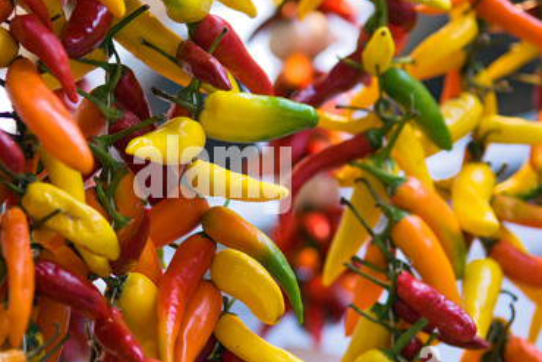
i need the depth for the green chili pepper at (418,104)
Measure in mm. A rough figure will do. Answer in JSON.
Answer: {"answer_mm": 713}
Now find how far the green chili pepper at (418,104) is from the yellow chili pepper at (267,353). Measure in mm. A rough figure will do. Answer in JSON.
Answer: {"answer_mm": 193}
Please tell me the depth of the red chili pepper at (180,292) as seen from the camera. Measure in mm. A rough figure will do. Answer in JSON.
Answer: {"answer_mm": 592}
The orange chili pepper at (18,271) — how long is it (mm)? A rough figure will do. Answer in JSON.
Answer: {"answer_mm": 56}
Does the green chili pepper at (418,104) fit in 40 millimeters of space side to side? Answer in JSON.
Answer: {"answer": true}
